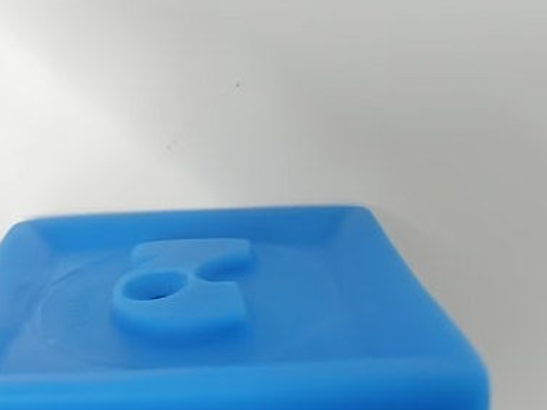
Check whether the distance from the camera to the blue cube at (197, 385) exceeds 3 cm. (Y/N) Y.
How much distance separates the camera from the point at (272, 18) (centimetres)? Approximately 10.7 cm.
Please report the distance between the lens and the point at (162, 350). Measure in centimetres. Approximately 7.8 cm.
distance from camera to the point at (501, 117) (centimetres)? Approximately 11.4 cm.
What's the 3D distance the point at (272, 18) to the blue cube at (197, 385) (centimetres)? Approximately 6.0 cm.
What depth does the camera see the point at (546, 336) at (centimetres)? Approximately 12.3 cm.
